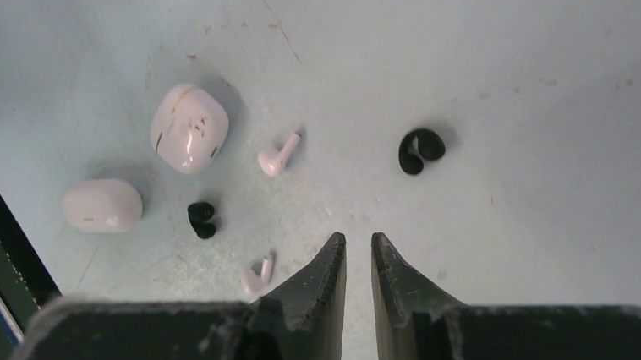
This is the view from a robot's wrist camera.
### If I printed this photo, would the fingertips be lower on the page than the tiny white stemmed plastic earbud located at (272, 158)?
yes

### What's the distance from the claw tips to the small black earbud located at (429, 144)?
73 millimetres

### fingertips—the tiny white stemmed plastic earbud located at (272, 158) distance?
97 millimetres

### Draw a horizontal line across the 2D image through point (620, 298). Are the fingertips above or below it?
above

